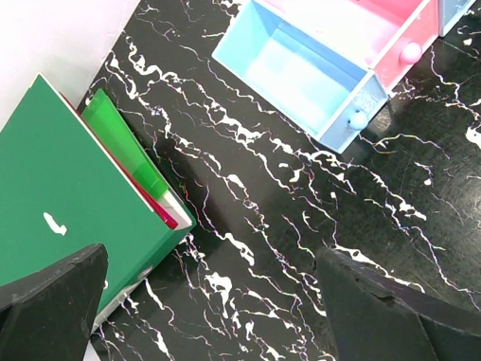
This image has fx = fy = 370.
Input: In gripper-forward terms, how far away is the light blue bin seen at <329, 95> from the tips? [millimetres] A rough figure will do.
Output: 274 millimeters.
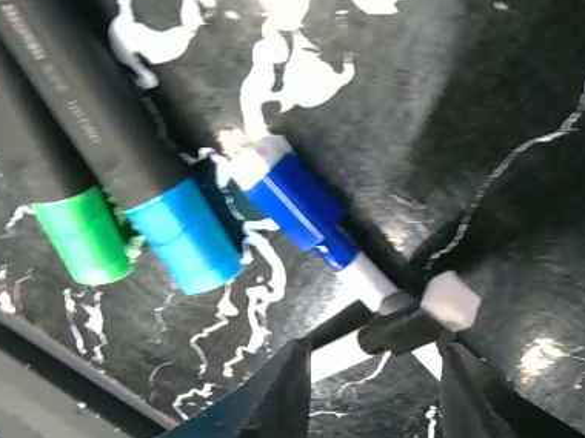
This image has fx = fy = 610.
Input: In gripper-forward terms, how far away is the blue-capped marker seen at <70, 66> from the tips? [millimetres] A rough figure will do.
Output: 60 millimeters.
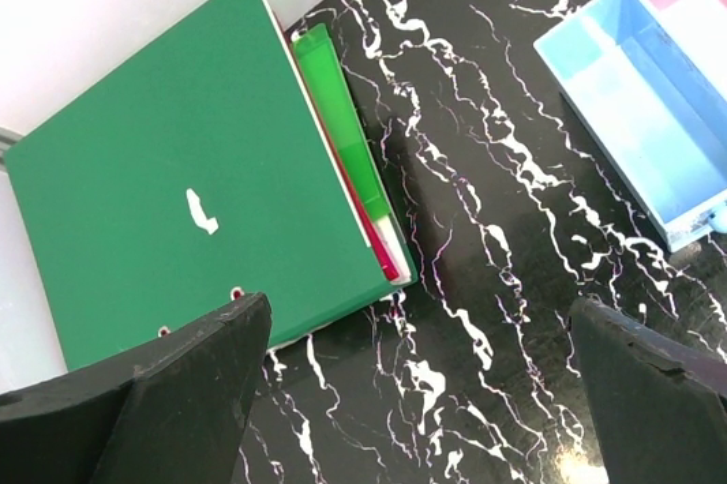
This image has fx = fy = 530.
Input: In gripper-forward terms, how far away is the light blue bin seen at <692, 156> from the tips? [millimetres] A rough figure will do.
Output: 215 millimeters.
